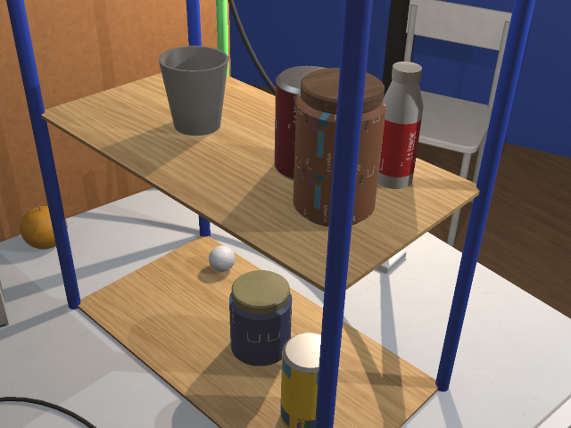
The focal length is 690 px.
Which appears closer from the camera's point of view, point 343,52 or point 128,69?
point 343,52

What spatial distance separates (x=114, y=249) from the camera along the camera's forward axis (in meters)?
1.189

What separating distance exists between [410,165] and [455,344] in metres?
0.278

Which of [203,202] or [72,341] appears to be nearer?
[203,202]

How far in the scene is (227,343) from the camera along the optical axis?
3.275 ft

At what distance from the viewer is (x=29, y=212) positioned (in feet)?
3.800

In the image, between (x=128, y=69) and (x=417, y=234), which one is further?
(x=128, y=69)

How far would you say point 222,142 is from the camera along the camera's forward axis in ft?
2.738

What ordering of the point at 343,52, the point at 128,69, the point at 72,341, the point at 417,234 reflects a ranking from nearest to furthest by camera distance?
the point at 343,52
the point at 417,234
the point at 72,341
the point at 128,69

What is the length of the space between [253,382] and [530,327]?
0.437 metres

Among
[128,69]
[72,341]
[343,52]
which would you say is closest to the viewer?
[343,52]

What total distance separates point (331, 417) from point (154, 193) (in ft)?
2.480

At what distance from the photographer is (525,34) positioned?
0.655 meters

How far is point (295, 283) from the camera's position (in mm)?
1123

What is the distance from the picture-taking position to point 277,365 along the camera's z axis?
0.965m

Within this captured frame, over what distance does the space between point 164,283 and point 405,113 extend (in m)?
0.557

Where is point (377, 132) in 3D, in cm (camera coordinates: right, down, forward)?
(8.7, -7.7, 64.3)

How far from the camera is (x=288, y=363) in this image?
0.807 m

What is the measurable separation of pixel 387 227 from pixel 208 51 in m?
0.333

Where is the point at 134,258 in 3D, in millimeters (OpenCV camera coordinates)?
(-254, 74, 1169)

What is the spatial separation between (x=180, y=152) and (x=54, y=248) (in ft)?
1.579

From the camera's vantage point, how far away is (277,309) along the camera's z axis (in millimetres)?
912

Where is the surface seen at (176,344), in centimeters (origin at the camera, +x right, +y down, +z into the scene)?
(-15.7, 18.8, 99.5)
